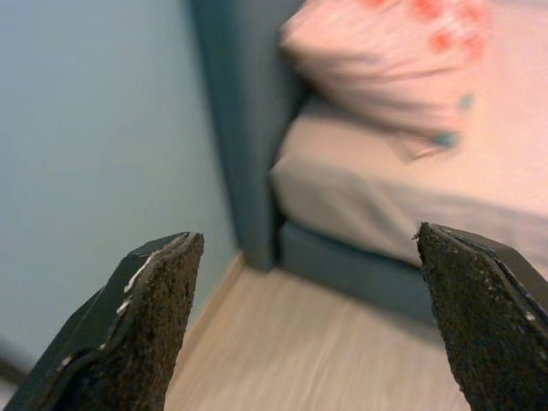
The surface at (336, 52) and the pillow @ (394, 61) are 10.0 cm apart.
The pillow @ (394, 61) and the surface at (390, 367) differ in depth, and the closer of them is the pillow @ (394, 61).
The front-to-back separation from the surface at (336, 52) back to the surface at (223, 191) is 22.0 cm.
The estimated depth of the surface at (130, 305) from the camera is 6.5 cm.
